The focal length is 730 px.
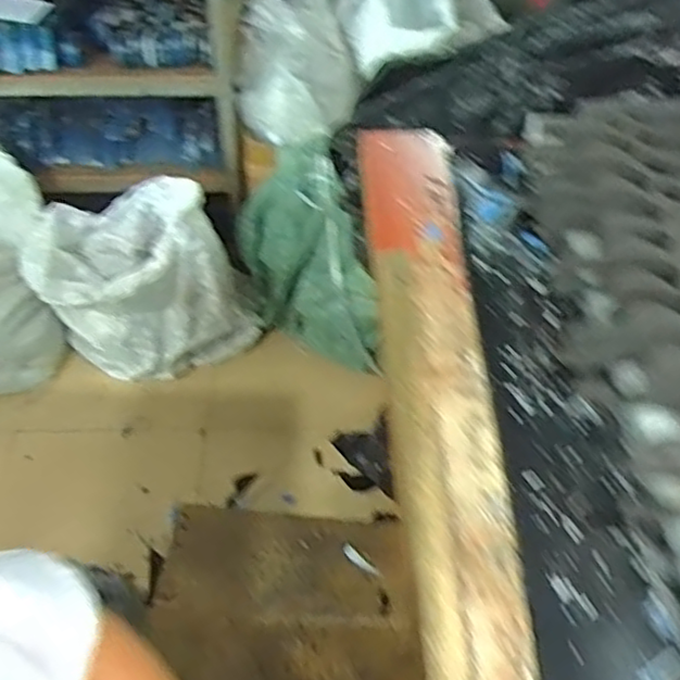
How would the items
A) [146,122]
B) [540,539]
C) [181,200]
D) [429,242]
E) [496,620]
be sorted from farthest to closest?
[146,122] > [181,200] > [429,242] > [540,539] > [496,620]

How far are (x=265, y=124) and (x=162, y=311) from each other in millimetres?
529

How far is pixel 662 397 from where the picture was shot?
66.4 centimetres

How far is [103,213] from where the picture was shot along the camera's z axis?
1757 millimetres

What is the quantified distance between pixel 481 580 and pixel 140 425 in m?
1.381

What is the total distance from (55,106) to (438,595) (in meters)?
1.569

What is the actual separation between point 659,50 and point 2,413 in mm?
1604

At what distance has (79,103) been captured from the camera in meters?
1.729

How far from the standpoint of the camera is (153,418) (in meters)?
1.855

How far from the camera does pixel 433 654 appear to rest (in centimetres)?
51.9

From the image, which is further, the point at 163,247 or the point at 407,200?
the point at 163,247

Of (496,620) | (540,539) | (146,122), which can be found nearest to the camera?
(496,620)

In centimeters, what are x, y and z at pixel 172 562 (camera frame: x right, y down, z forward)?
(-35.0, 46.3, 151.4)

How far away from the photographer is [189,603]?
145.7cm

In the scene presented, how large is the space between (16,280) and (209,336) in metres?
0.486

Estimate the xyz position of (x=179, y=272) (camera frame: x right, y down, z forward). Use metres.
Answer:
(-0.378, -0.160, 1.713)

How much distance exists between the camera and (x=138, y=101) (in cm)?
175.7

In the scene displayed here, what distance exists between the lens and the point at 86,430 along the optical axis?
1.819m

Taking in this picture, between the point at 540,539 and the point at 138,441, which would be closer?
the point at 540,539

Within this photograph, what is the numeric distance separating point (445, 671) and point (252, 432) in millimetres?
1375

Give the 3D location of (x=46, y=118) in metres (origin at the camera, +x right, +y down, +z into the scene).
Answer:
(-0.699, -0.526, 1.730)

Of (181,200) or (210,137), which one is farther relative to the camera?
(210,137)

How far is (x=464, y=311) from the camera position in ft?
2.662
